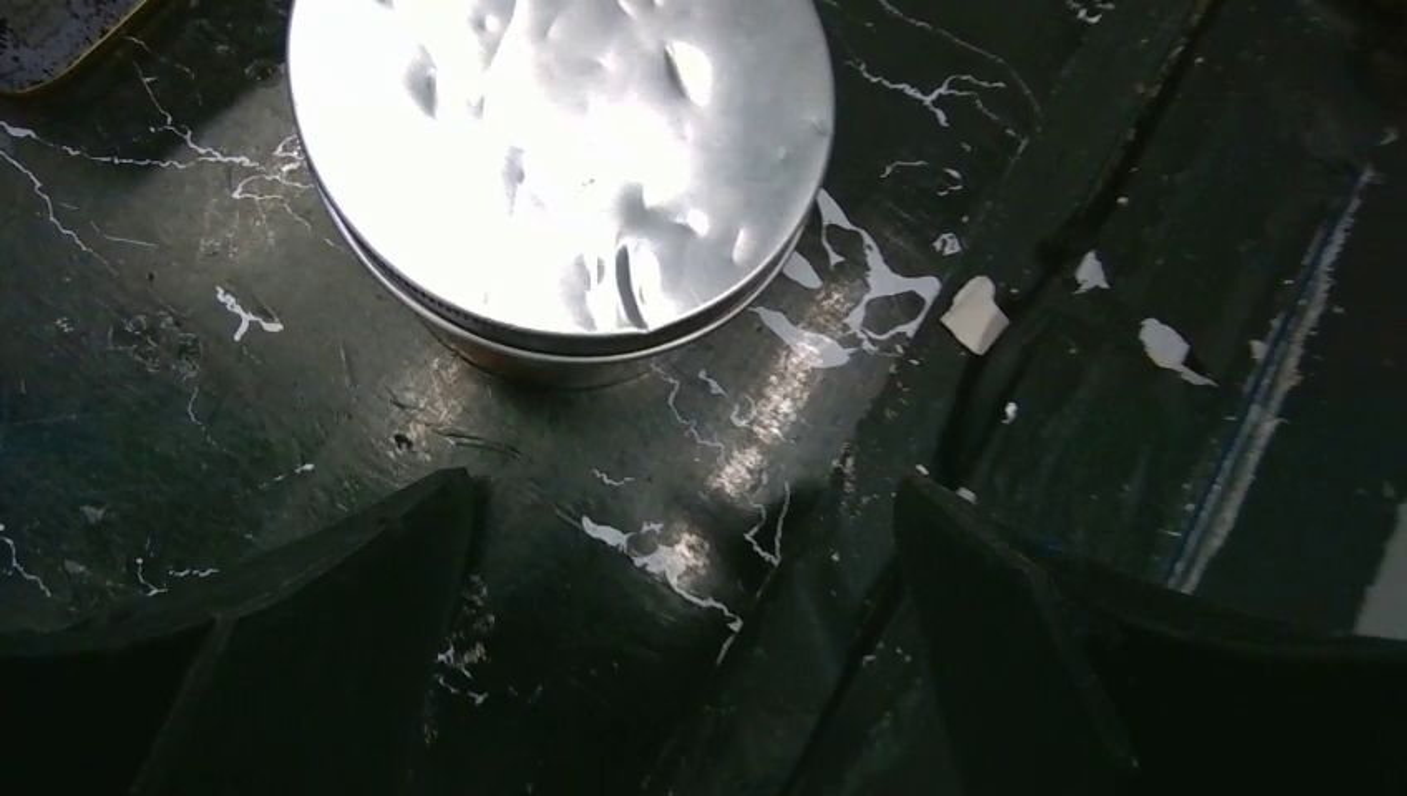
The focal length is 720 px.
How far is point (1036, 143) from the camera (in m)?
0.197
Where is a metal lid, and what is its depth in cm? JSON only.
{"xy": [569, 148], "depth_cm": 10.7}
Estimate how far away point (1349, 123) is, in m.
0.217
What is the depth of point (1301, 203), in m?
0.211
